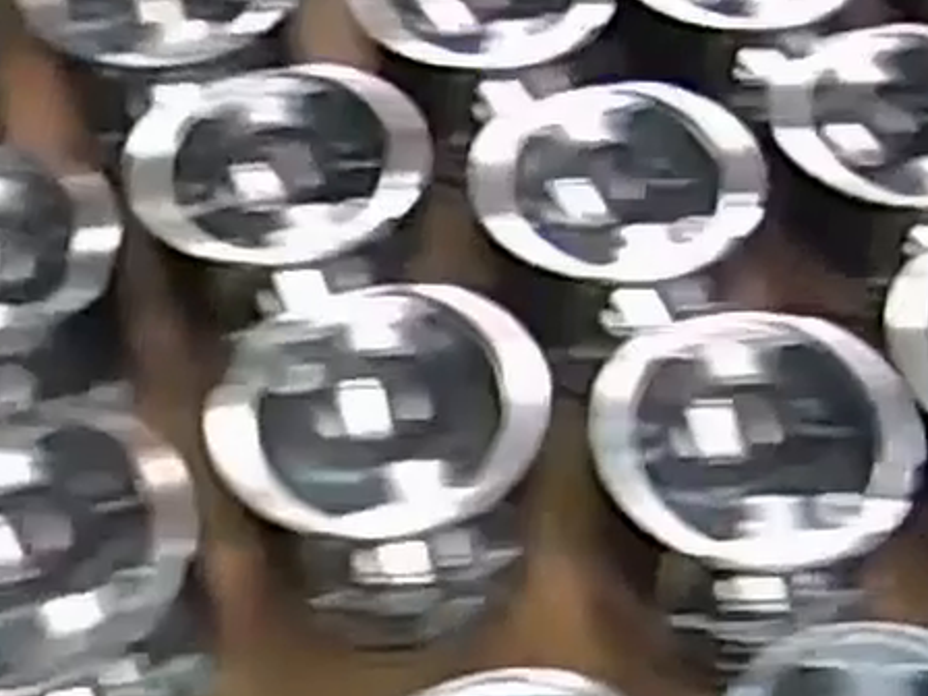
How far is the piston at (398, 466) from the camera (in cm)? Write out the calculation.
Edges: (376, 286), (376, 647)
Physical size ≈ 14.1 cm
Apparent size = 647 - 286 = 361 px
Focal length ≈ 1620 px
Distance from the camera = focal length * physical size / apparent size = 1620 * 14.1 / 361 = 63.3 cm
